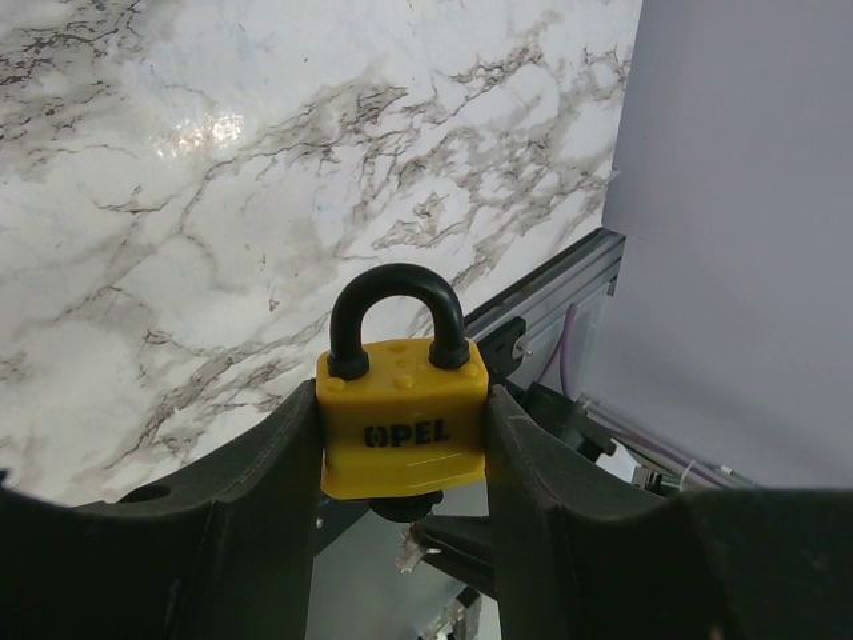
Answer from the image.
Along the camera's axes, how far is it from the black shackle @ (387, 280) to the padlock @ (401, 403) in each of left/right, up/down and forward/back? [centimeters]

Right 0.3 cm, down 2.9 cm, forward 0.6 cm.

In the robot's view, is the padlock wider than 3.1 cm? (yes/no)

Yes.

